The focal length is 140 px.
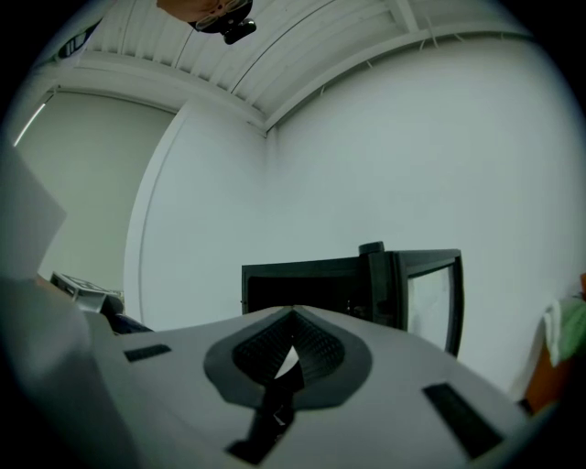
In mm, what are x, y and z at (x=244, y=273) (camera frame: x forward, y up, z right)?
(385, -113, -146)

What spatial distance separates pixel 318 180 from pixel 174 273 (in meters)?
1.115

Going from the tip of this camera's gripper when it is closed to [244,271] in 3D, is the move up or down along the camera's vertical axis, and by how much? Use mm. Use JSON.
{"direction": "down", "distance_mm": 55}

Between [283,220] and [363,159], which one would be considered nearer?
[363,159]

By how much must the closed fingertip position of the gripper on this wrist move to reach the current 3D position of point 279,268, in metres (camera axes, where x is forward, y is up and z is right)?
(0.205, -0.025, -0.028)

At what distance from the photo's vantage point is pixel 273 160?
1313mm

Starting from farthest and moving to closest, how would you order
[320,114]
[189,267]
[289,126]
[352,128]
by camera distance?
[289,126] → [320,114] → [352,128] → [189,267]

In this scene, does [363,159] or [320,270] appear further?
[363,159]

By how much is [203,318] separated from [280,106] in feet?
6.686

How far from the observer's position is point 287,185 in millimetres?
1144

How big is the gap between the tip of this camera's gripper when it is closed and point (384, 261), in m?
0.124

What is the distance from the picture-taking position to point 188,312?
0.647 metres

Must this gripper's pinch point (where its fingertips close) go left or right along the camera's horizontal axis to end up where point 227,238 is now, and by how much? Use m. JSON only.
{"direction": "left", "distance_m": 0.483}

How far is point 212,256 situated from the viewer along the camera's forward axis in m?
0.846

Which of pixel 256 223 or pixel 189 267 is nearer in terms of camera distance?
pixel 189 267

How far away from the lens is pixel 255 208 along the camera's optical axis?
118.5 cm

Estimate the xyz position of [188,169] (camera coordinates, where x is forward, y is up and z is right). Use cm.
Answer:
(80.2, 48.0, -77.5)

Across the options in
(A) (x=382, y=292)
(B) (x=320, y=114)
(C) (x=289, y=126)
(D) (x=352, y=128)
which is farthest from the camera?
(C) (x=289, y=126)

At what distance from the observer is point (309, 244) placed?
0.915 m

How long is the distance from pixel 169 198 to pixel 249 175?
27.90 inches

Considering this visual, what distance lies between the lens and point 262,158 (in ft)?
4.496

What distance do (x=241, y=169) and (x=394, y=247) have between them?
130.4 cm

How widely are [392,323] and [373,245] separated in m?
0.100

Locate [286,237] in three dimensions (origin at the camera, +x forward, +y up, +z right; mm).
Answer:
(1048, -21, -67)

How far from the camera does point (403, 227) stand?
0.575m

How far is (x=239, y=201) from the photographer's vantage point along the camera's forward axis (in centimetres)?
107.9

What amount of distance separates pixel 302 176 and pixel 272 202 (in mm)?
360
